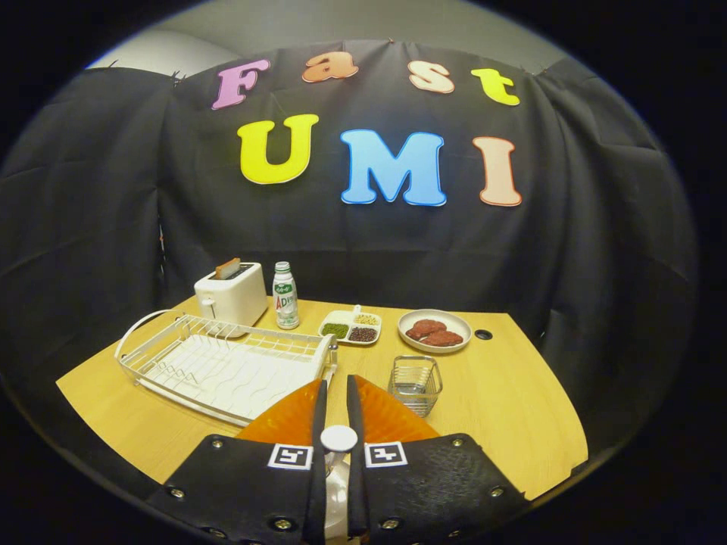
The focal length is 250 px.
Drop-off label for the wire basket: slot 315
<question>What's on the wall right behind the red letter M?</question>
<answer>The M is blue, not red, and it's on a black cloth backdrop.</answer>
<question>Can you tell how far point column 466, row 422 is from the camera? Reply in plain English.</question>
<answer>Estimated at 12.6 inches.</answer>
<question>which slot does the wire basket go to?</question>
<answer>Slot 315</answer>
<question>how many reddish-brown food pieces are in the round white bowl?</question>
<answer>There are two pieces in the bowl.</answer>
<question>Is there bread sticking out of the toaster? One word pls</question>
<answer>Yes</answer>
